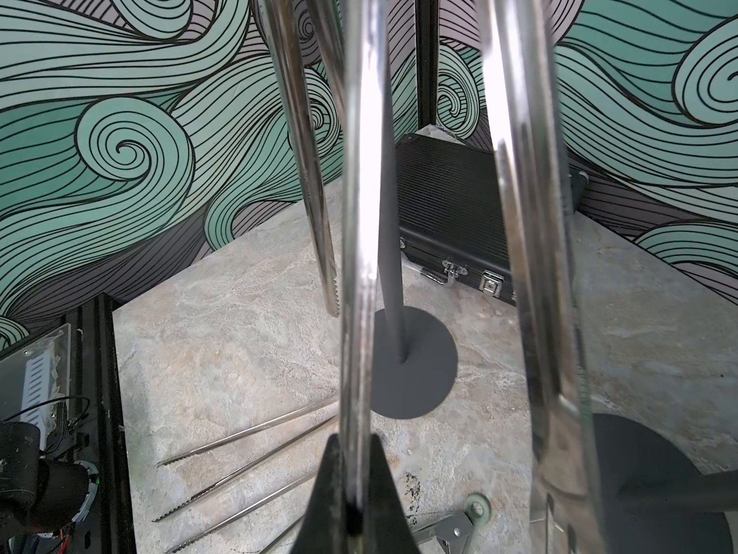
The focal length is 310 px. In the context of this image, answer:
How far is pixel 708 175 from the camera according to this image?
38.0 cm

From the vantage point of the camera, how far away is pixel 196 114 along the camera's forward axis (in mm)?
469

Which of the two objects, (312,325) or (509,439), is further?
(312,325)

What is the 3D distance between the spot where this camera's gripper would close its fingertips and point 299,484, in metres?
0.299

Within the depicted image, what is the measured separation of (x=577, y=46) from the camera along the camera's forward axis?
42.6 centimetres

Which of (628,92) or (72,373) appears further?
(72,373)

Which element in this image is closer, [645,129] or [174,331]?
[645,129]

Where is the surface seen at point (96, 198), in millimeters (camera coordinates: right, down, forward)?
(-424, -113, 455)

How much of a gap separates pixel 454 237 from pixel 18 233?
0.634 m

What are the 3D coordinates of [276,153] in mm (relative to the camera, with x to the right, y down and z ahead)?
(-178, -221, 585)

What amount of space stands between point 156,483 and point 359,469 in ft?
1.386

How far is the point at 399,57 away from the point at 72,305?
2.448 feet

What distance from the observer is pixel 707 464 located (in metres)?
0.322

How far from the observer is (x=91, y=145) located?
1.366 ft

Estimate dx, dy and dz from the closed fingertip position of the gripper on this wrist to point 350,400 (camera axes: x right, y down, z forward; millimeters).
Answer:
(1, -23, -24)

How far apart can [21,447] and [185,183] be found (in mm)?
385

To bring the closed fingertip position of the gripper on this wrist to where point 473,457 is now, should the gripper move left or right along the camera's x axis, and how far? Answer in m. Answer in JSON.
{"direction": "right", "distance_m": 0.113}

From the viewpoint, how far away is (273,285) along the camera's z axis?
499 mm

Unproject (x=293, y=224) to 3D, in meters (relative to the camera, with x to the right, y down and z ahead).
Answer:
(-0.143, -0.092, 0.575)

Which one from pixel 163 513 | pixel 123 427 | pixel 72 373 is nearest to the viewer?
pixel 163 513

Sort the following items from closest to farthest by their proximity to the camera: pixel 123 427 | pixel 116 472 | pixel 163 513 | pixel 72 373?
pixel 163 513
pixel 116 472
pixel 123 427
pixel 72 373

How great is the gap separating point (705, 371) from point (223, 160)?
0.710m

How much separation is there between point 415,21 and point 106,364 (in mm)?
762

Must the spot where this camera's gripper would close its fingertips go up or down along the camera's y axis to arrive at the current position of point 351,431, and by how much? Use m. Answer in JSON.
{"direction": "up", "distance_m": 0.017}

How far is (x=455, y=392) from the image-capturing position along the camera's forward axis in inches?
14.78

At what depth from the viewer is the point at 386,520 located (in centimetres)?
6.4

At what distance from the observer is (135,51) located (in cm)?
38.9
